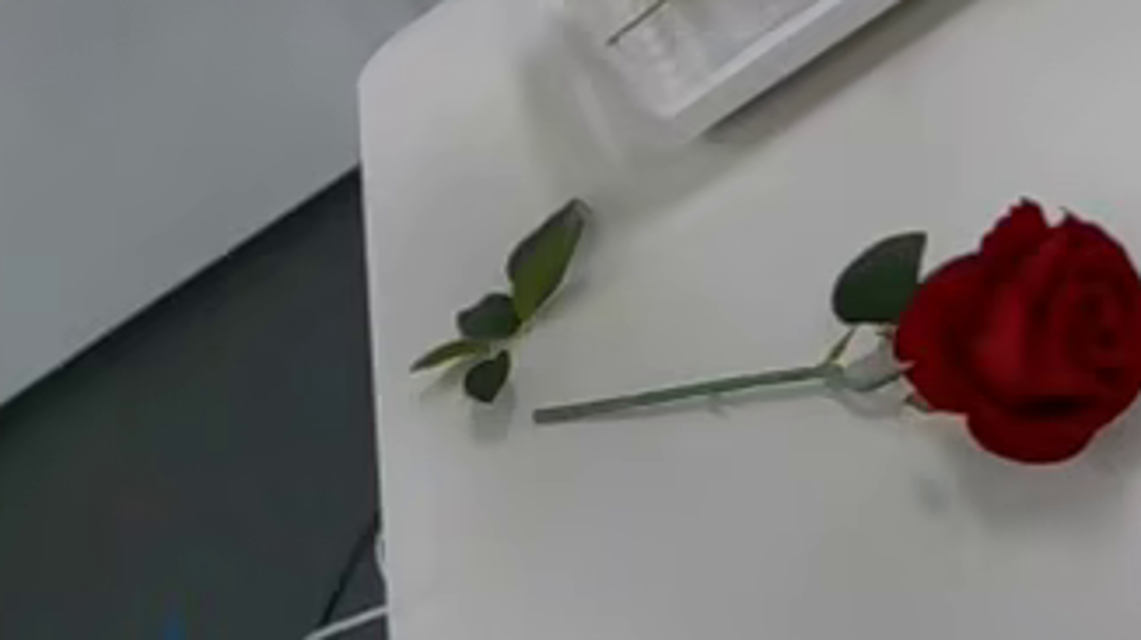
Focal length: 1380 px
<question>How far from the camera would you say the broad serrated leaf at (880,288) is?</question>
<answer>Approx. 563 millimeters</answer>
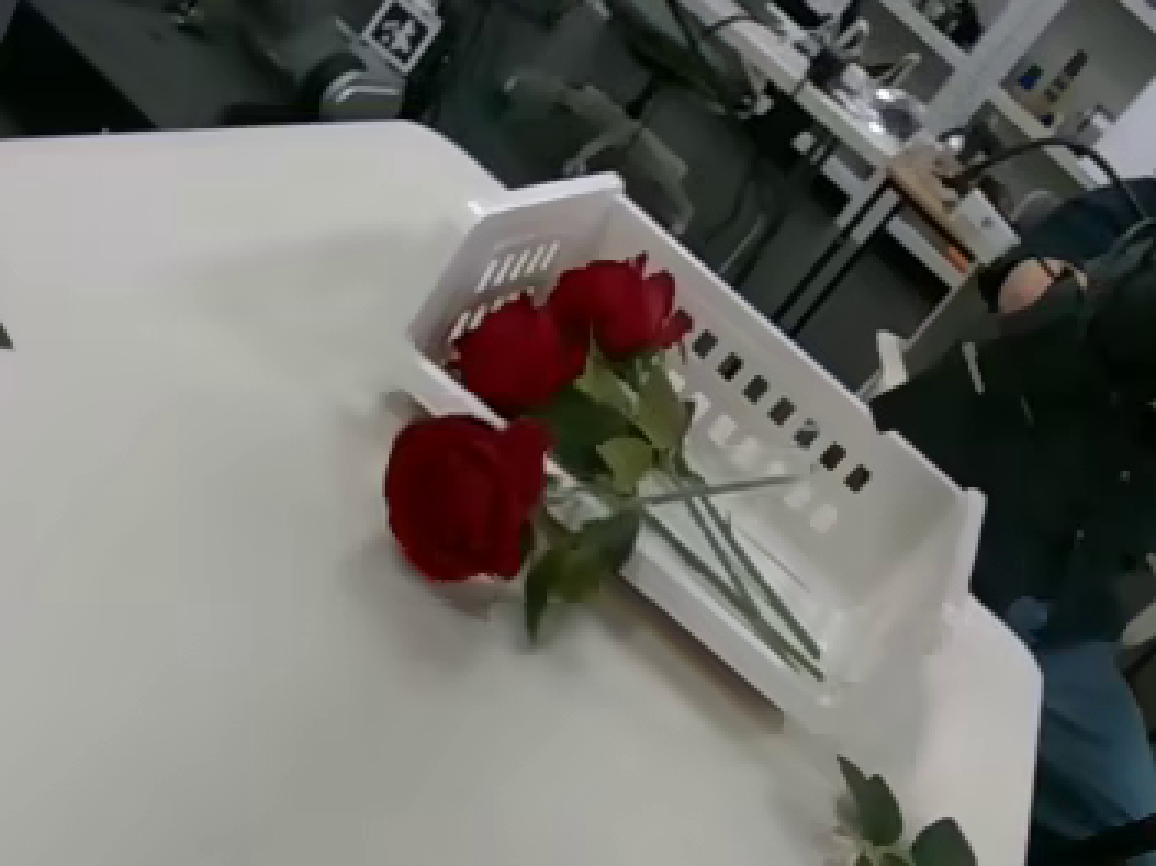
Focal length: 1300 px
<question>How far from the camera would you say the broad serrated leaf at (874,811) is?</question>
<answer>Approx. 751 millimeters</answer>
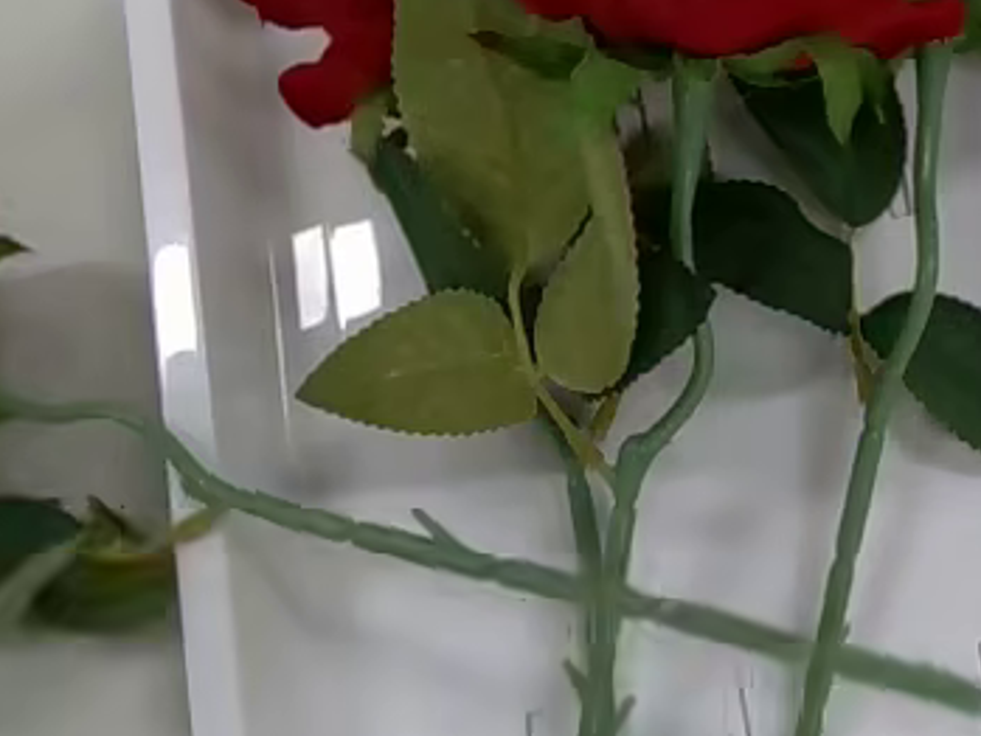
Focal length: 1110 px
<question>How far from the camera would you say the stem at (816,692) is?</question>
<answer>Approx. 253 millimeters</answer>
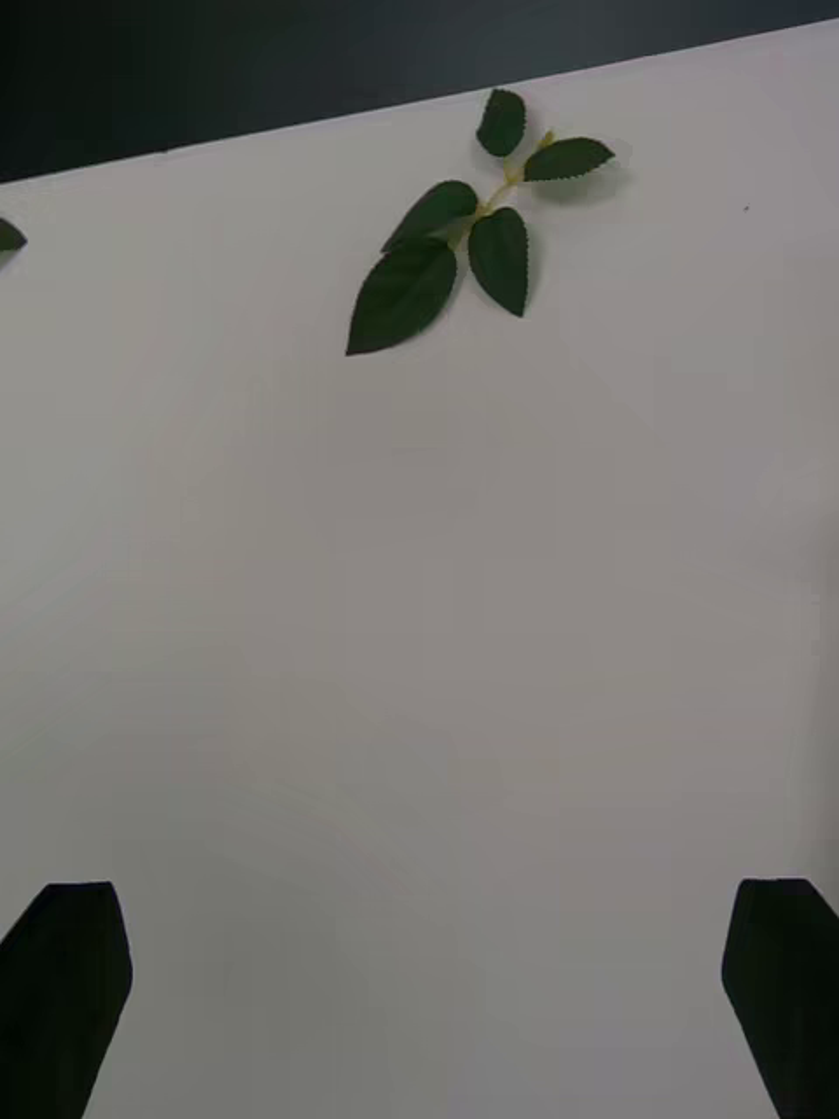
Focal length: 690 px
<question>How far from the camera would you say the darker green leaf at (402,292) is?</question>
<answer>Approx. 362 millimeters</answer>
